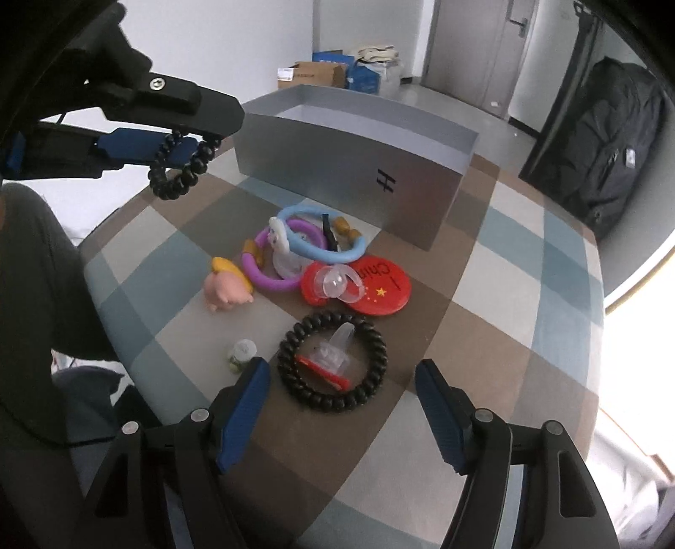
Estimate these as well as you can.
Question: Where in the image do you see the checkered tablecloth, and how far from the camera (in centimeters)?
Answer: (498, 304), 14.4 centimetres

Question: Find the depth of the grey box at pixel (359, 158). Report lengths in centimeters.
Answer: 14.5 centimetres

